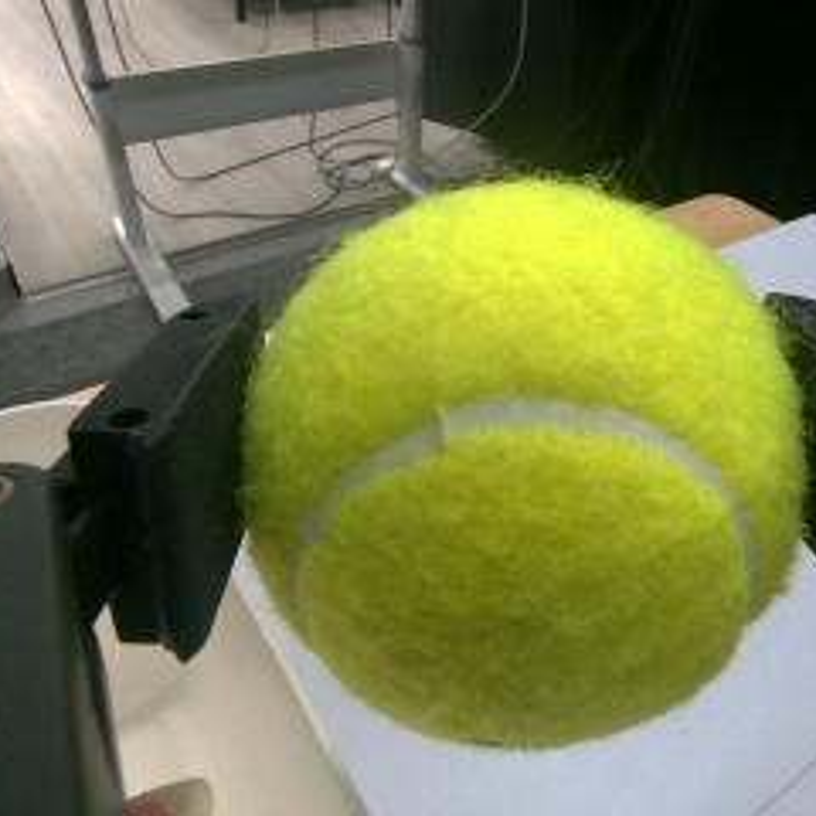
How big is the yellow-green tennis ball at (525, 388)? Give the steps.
Actual span ≈ 6.6 cm
Endpoints: (525, 181), (525, 746)
Apparent span = 746 − 181 = 565 px
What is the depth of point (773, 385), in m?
0.085
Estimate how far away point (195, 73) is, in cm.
163.0
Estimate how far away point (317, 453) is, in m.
0.082
